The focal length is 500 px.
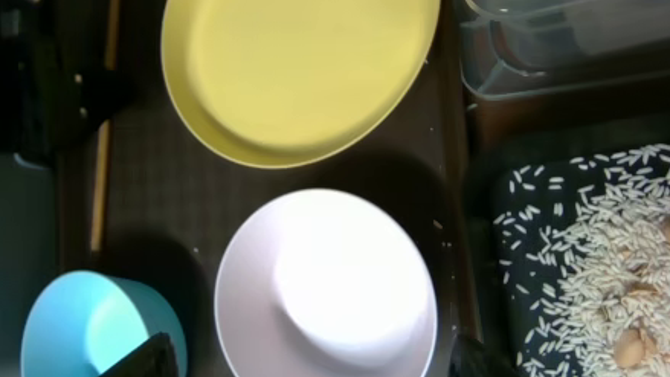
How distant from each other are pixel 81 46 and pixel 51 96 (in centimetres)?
14.3

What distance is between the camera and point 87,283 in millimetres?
318

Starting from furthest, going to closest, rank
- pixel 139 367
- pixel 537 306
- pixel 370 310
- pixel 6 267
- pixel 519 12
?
pixel 6 267 > pixel 370 310 > pixel 537 306 > pixel 519 12 > pixel 139 367

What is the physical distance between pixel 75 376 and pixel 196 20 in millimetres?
267

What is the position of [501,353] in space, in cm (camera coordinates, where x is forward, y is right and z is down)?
(25.3, 8.4, 8.3)

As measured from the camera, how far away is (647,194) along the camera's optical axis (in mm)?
235

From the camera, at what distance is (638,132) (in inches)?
9.25

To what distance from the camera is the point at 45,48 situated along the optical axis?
26.6cm

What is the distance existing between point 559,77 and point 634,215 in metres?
0.075

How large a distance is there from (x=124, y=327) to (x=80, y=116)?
15.2cm

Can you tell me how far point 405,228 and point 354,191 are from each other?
3.6 centimetres

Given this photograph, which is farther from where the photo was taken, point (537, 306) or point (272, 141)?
point (272, 141)

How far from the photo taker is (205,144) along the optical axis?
1.021 feet

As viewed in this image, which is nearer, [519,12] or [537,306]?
[519,12]

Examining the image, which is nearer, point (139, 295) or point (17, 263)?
point (139, 295)

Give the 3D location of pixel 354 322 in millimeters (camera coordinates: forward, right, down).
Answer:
(280, 11, 76)

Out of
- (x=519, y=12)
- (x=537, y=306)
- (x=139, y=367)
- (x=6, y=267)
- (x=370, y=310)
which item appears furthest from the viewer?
(x=6, y=267)

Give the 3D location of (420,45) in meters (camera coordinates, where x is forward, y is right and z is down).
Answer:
(0.275, 0.046, -0.078)

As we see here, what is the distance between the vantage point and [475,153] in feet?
0.872

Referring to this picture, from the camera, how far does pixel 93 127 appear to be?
314 millimetres

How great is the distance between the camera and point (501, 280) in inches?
10.10

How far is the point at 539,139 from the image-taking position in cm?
25.0

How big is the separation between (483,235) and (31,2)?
11.37 inches
